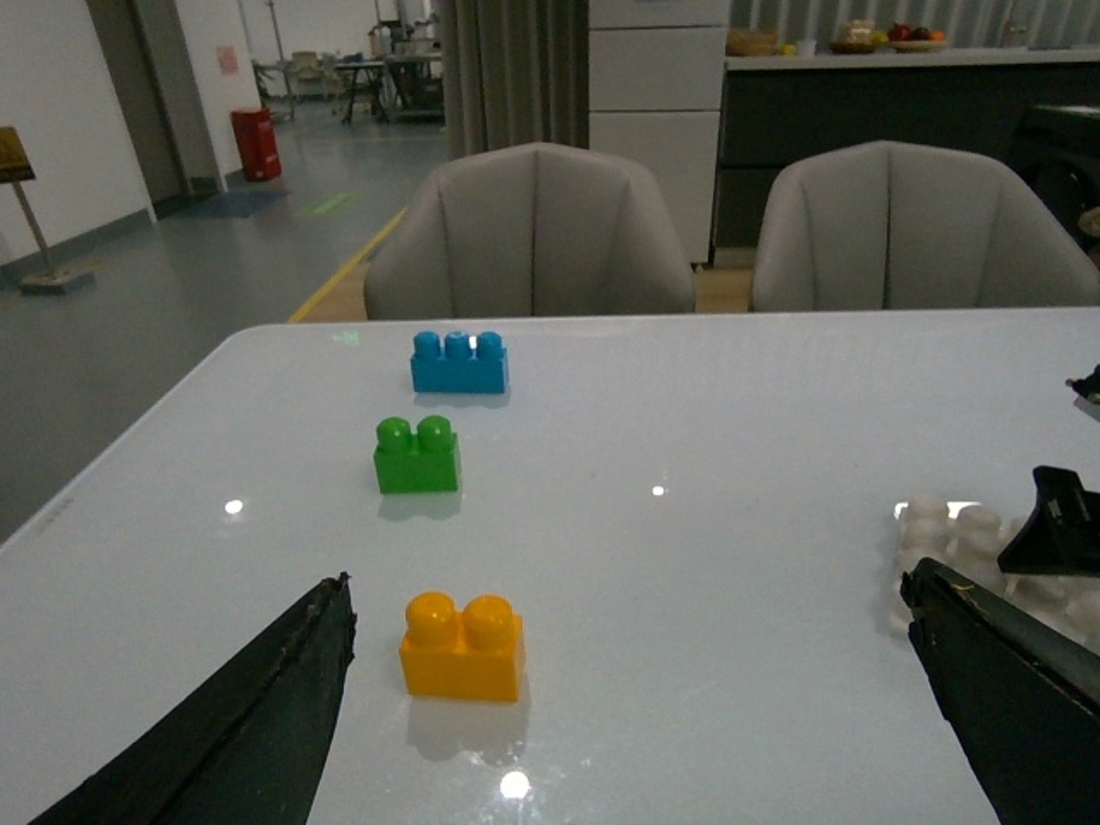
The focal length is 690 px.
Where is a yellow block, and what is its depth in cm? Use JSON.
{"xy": [459, 647], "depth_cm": 36.8}
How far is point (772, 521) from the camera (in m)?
0.516
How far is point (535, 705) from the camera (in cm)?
38.1
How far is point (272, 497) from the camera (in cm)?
56.5
